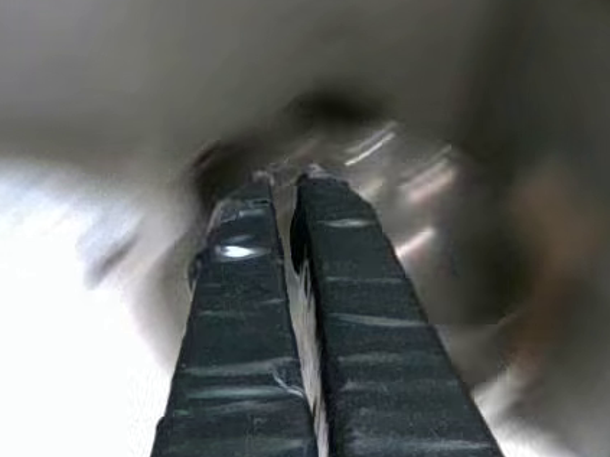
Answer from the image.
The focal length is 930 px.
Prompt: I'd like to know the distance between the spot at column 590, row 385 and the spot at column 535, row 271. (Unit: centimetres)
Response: Just about 8.9cm.

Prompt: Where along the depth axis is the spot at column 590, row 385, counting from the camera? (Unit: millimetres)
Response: I'd estimate 633mm.

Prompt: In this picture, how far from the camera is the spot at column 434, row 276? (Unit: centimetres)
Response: The spot at column 434, row 276 sits about 71.1cm away.

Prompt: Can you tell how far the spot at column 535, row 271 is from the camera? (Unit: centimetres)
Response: I'd estimate 67.5cm.

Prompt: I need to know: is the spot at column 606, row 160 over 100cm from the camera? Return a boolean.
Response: False

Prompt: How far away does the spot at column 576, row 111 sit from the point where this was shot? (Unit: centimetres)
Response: Approximately 66.9cm.

